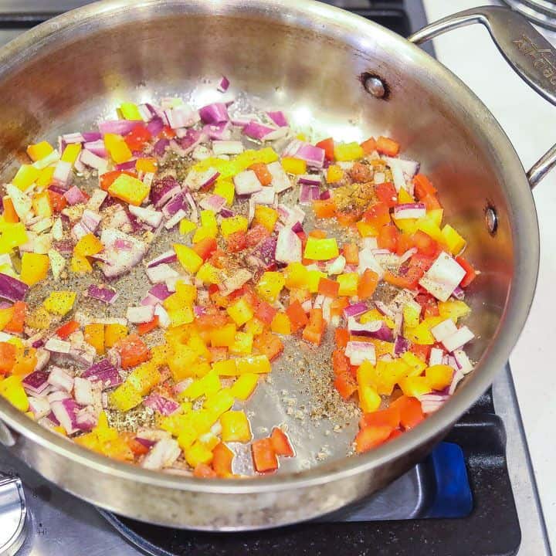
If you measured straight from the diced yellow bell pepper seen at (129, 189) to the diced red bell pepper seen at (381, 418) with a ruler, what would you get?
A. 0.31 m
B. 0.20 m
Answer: B
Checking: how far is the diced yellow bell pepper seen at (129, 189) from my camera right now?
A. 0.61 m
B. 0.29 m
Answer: A
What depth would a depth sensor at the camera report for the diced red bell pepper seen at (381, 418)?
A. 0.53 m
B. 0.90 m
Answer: A
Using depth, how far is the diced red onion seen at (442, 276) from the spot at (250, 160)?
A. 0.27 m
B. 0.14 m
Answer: B
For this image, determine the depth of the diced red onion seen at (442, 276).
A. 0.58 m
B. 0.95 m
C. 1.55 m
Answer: A
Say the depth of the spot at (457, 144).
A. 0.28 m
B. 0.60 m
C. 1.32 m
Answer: B
